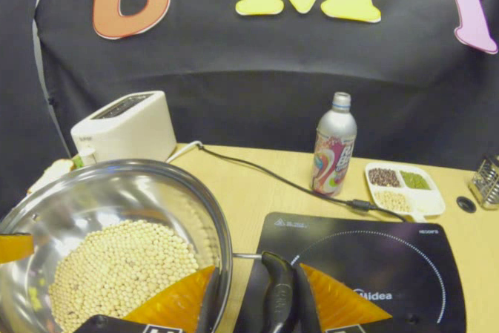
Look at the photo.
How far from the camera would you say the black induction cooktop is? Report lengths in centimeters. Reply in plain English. The camera is 24.7 cm from the black induction cooktop.
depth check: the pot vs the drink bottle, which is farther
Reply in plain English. The drink bottle is more distant.
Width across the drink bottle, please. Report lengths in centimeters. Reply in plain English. About 6.4 cm across.
